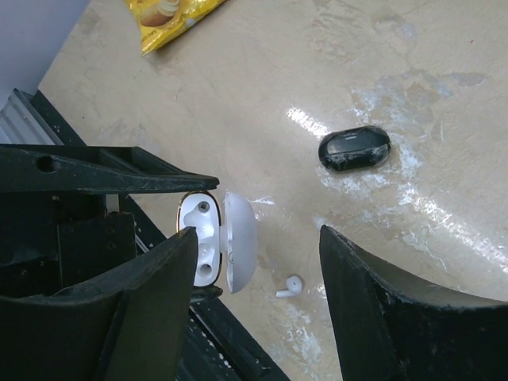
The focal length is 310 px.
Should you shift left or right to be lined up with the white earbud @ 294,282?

right

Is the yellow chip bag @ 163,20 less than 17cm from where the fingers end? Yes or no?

no

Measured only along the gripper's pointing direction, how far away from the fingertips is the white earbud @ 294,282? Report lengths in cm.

5.1

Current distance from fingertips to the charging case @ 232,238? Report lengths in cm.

1.4

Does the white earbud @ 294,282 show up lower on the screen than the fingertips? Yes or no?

yes

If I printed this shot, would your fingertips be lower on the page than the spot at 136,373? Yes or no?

no

